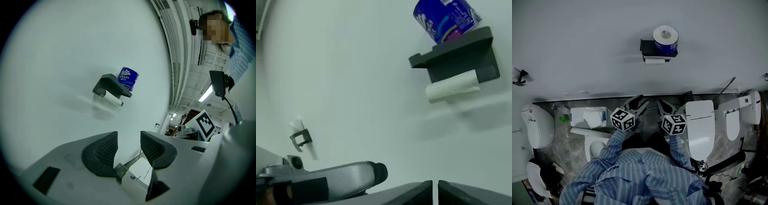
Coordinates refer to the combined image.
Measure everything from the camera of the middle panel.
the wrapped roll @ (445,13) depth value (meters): 0.20
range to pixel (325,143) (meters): 0.86
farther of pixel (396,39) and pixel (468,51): pixel (396,39)
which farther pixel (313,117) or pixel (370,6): pixel (313,117)
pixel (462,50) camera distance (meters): 0.25
